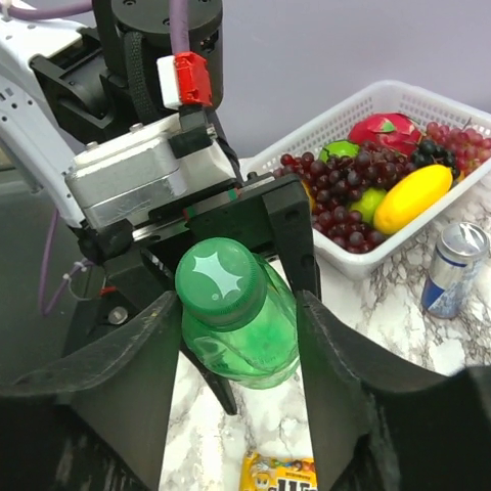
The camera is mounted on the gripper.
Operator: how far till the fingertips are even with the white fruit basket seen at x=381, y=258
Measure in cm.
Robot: 21.4 cm.
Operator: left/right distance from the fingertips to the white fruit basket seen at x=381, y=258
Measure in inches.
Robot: Roughly 6.1 in right.
